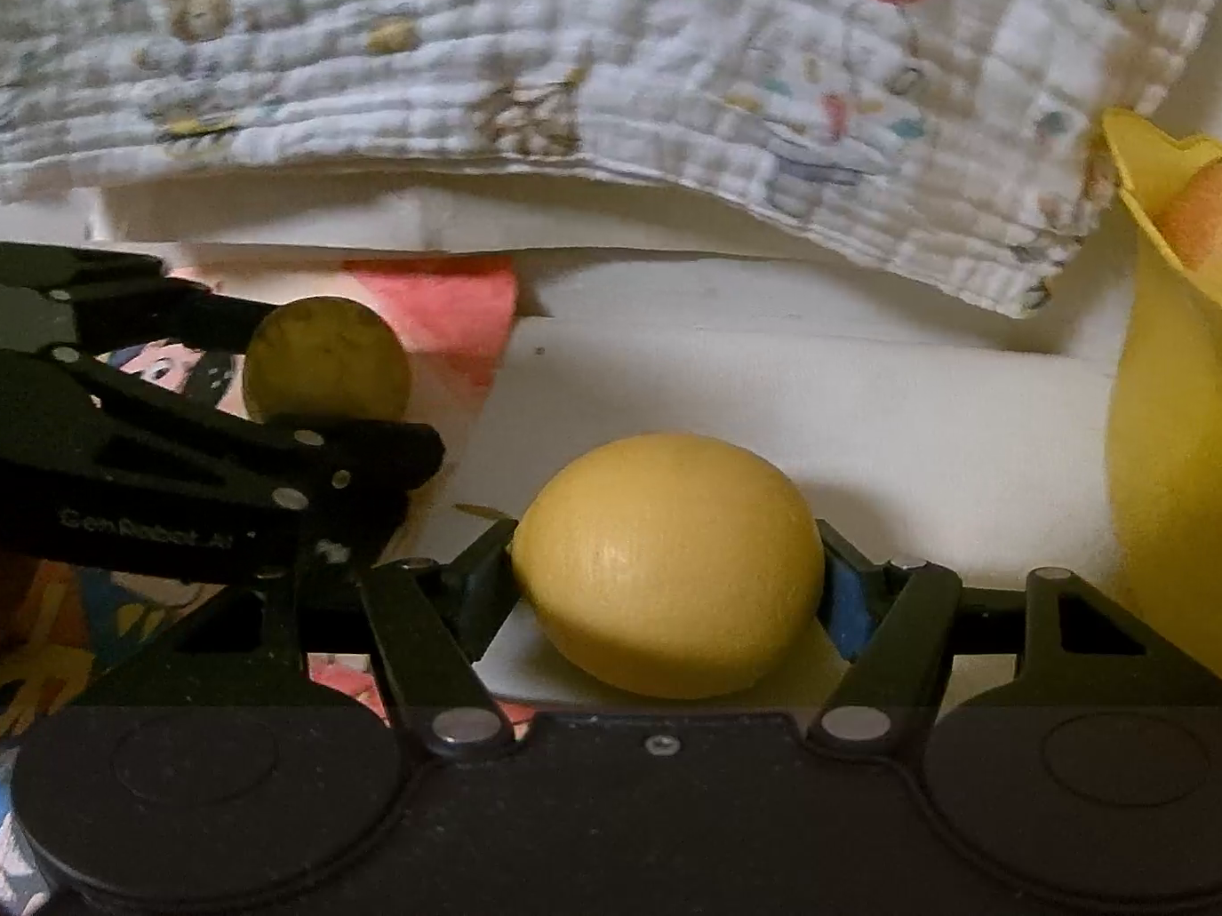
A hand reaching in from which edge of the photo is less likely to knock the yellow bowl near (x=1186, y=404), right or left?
left
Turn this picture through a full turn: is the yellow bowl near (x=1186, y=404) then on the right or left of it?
right
